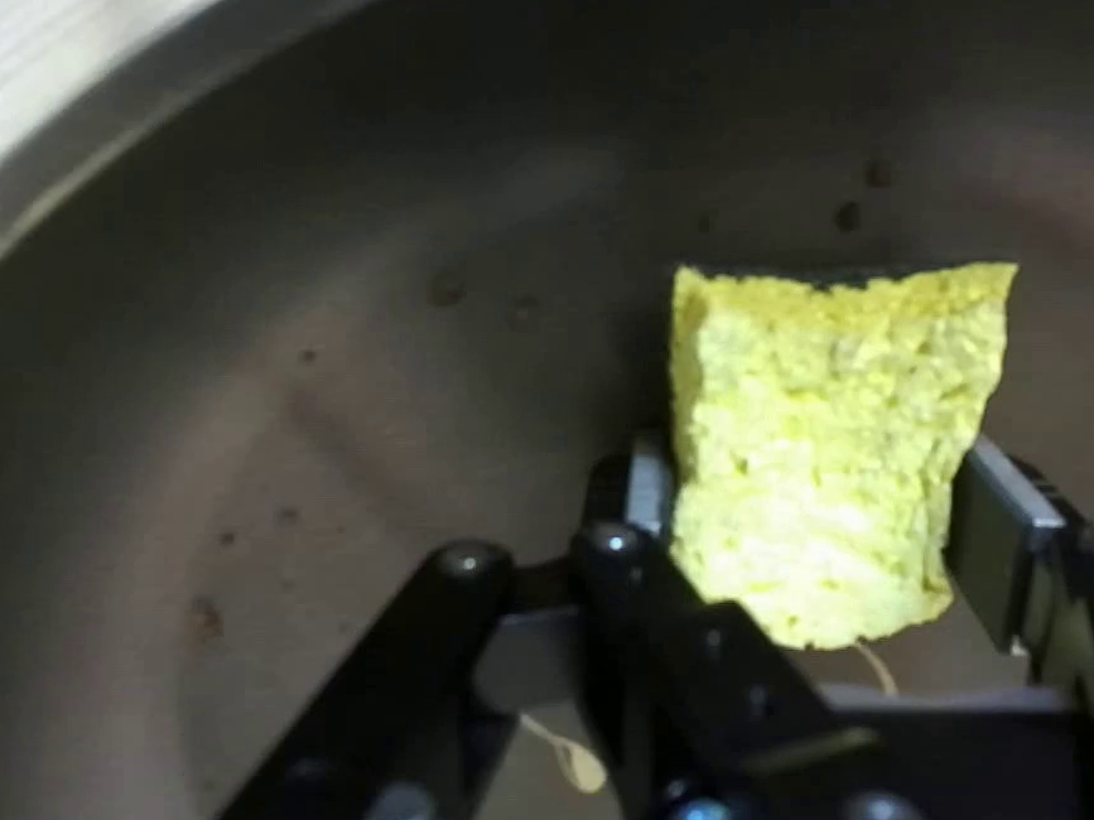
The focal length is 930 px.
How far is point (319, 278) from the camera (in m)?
0.148
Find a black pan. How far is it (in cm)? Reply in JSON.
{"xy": [250, 358], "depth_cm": 15.2}
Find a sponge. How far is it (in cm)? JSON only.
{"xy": [833, 377], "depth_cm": 13.7}
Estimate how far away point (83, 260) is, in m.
0.113
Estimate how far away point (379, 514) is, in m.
0.167
